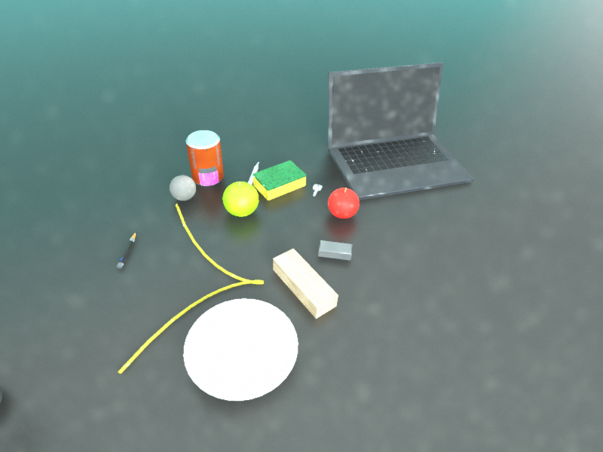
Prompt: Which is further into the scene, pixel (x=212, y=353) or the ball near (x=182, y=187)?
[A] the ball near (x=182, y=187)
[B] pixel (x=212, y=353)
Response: [A] the ball near (x=182, y=187)

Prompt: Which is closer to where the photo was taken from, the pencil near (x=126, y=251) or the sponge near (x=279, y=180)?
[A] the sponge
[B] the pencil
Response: [B] the pencil

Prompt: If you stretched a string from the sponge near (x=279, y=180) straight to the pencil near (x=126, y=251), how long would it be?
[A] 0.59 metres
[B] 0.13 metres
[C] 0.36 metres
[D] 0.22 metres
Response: [C] 0.36 metres

